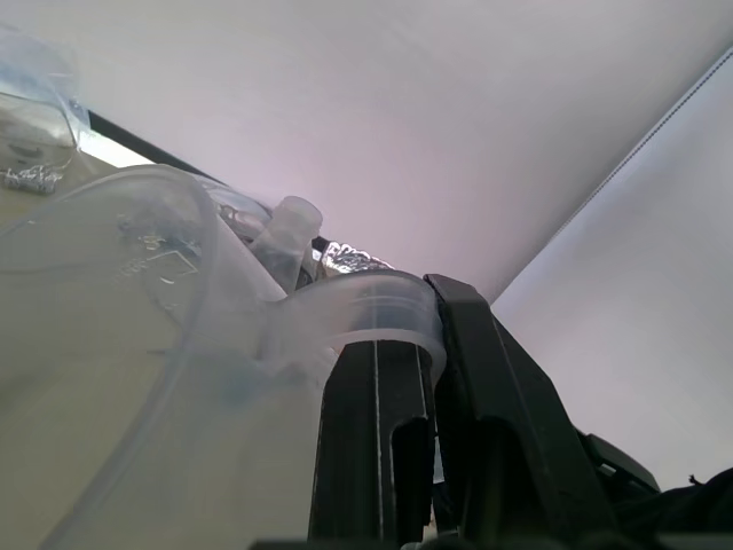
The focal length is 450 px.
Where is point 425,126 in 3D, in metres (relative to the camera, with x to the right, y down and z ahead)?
(0.105, -0.241, 0.734)

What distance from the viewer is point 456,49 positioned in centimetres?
67.4

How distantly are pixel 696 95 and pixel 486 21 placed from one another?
1.225 ft

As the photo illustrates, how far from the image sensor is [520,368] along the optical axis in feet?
0.219

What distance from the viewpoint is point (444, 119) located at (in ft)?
2.398

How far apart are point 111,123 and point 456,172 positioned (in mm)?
553

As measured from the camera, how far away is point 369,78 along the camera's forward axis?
0.683 meters

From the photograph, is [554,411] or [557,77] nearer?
[554,411]

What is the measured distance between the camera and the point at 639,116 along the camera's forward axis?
74.4 centimetres

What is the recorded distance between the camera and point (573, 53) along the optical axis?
0.689 meters

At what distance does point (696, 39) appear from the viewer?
682 millimetres

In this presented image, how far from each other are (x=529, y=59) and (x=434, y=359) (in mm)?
750

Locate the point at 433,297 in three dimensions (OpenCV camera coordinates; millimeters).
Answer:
(13, 4, 83)

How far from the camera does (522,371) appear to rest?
66 millimetres

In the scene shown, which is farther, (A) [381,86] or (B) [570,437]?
(A) [381,86]
